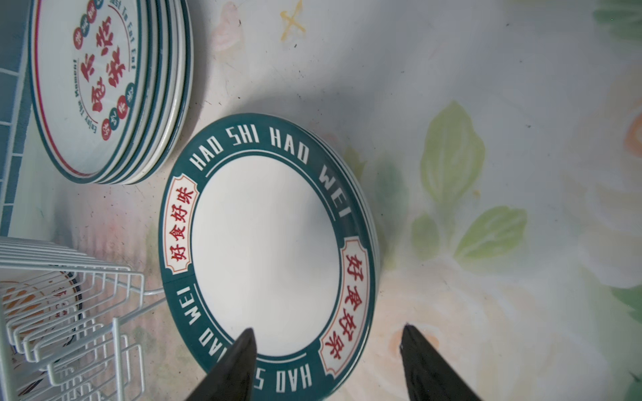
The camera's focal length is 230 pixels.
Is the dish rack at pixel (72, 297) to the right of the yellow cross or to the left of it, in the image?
left
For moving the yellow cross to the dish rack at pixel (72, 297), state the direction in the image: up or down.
down
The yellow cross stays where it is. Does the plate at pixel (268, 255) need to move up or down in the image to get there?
up
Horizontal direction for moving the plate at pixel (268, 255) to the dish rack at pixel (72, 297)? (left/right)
left
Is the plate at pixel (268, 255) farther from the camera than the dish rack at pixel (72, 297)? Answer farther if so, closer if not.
closer
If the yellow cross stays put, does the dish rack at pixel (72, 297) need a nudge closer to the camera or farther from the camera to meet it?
closer
